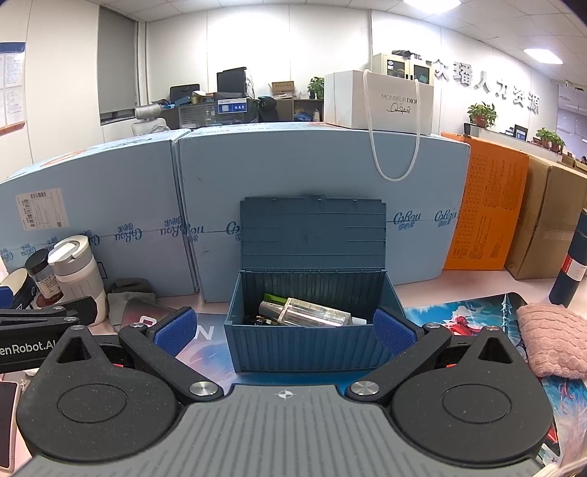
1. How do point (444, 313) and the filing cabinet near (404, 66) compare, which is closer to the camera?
point (444, 313)
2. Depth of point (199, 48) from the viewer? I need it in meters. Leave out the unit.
3.22
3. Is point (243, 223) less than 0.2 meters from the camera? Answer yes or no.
No.
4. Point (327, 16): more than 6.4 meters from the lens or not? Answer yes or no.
No.
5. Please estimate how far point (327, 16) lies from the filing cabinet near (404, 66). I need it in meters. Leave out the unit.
1.37
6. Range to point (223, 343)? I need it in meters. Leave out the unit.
0.38
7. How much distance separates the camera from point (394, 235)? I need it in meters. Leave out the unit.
0.44
